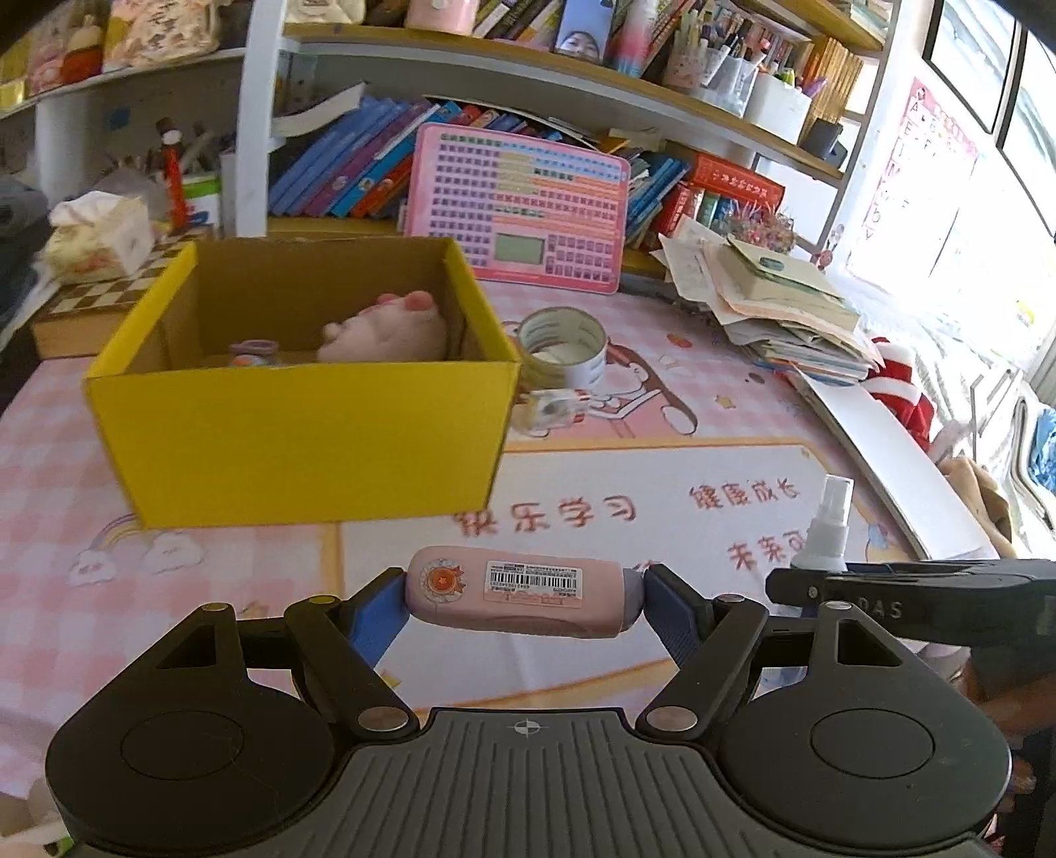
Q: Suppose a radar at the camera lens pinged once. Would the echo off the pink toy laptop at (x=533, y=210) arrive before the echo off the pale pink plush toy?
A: no
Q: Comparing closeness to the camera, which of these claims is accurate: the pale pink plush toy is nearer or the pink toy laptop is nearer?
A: the pale pink plush toy is nearer
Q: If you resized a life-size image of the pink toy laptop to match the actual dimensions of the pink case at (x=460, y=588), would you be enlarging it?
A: no
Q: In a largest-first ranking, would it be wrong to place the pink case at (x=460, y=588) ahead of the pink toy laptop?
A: yes
